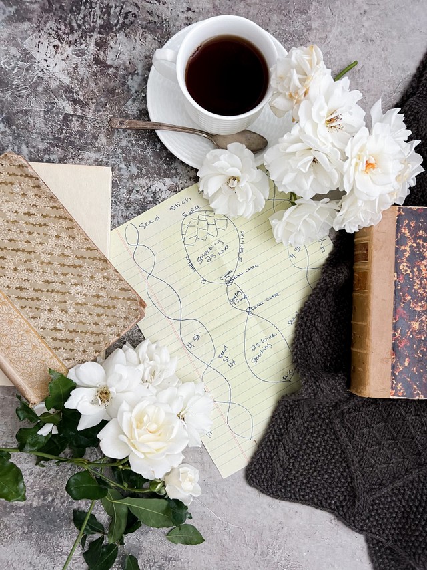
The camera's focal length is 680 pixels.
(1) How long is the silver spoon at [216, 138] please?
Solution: About 5.9 in
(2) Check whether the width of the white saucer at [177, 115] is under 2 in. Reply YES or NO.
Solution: NO
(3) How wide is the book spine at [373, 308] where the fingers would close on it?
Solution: About 1.4 in
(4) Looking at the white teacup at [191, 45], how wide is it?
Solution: About 4.0 in
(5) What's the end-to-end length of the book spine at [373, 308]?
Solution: About 6.9 in
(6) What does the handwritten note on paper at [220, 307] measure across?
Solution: About 7.2 in
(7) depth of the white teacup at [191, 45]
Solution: About 23.7 in
